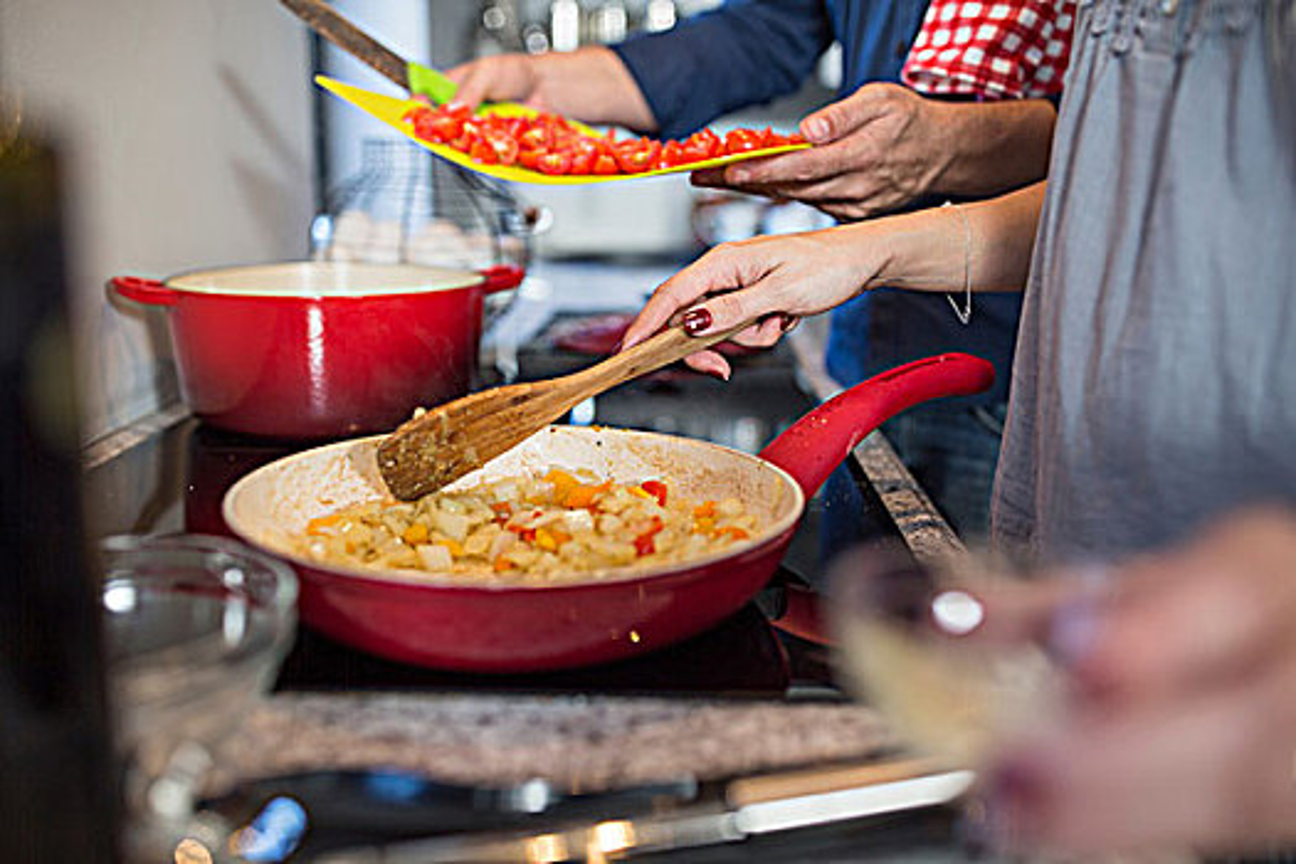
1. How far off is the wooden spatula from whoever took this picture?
956 millimeters.
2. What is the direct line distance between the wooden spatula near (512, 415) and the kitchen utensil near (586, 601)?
208 millimeters.
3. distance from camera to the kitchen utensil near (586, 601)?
771 millimeters.
